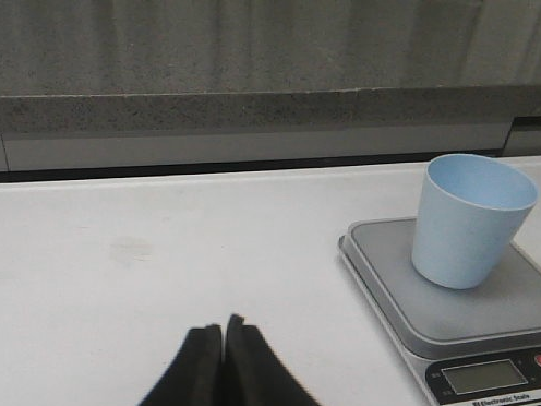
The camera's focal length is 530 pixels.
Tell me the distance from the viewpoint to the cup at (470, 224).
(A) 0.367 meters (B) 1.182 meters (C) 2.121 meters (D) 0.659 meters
(A)
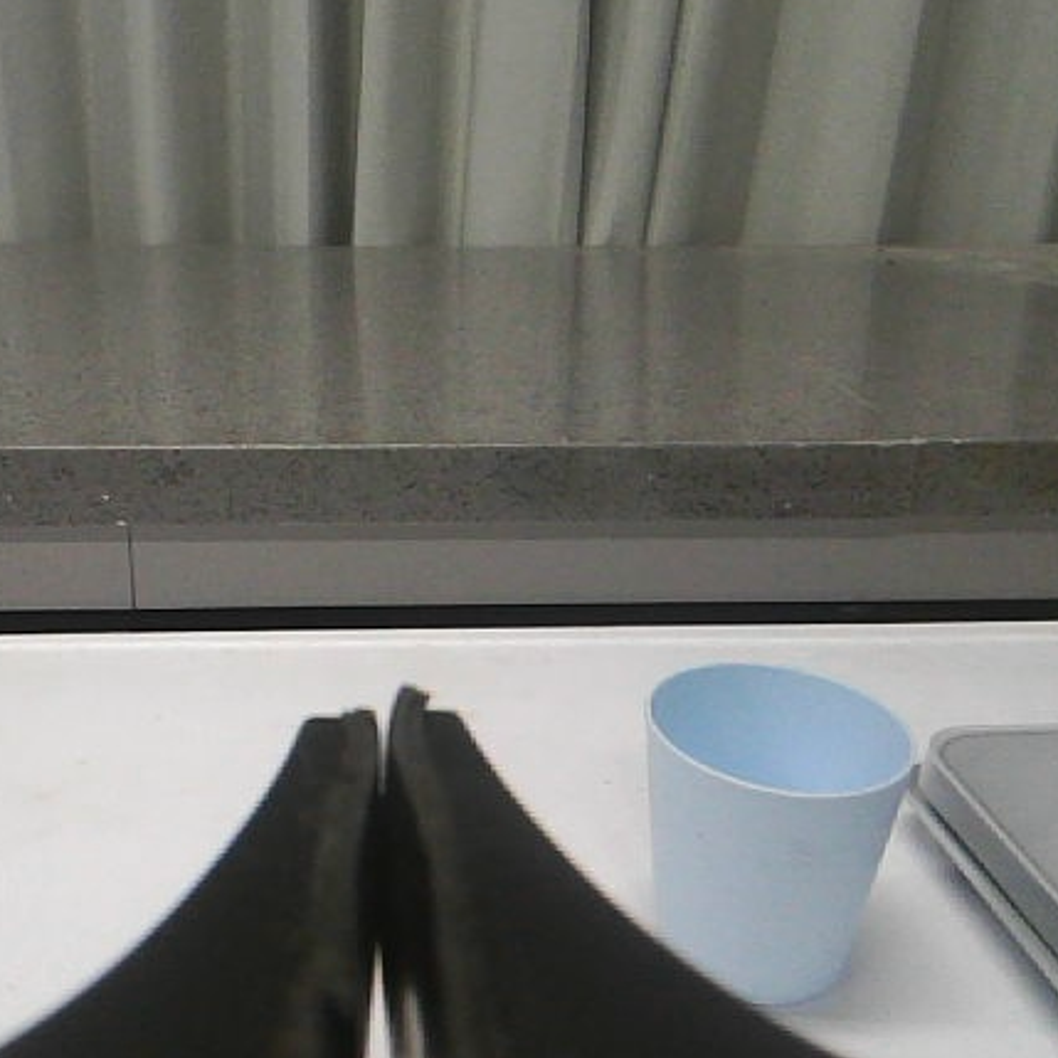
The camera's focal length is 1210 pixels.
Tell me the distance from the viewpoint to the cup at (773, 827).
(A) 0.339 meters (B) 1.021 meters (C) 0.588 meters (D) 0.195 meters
(A)
